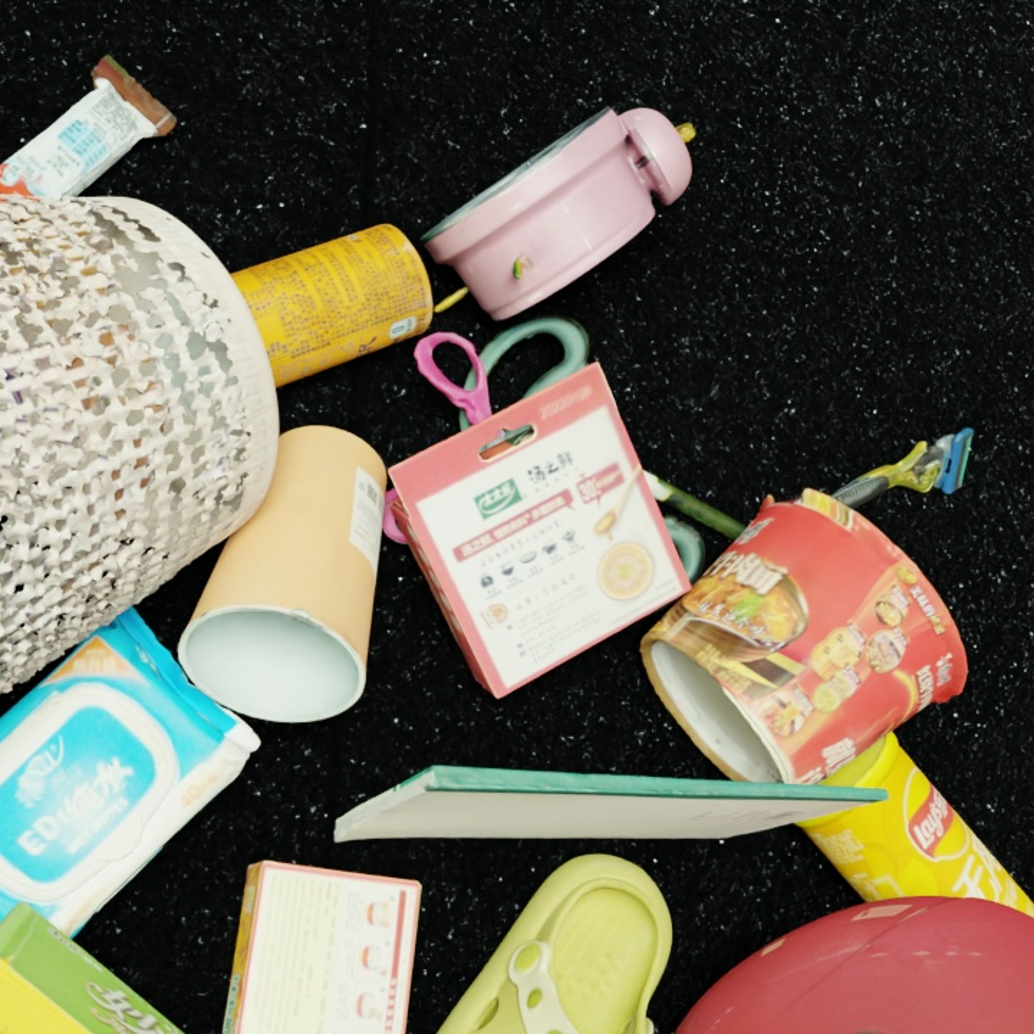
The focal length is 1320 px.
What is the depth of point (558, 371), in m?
0.680
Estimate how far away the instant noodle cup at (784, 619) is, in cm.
66.4
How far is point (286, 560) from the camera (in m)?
0.551
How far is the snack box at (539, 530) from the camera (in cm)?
63.7
